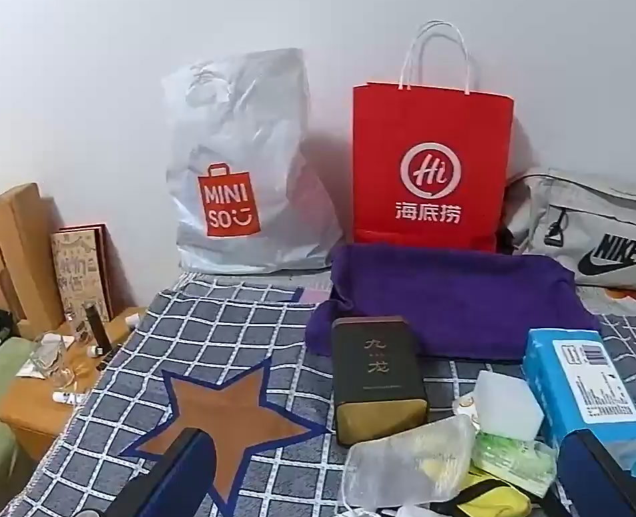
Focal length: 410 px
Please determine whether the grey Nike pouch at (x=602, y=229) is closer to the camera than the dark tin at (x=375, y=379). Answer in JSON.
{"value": false}
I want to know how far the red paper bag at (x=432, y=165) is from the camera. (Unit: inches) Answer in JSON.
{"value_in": 22.2}
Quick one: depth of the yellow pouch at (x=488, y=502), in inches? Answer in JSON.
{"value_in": 9.2}
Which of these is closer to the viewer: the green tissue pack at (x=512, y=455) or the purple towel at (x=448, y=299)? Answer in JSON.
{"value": "green tissue pack"}
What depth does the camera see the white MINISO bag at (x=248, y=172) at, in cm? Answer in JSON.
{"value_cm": 52.0}
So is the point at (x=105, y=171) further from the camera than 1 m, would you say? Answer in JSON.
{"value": false}
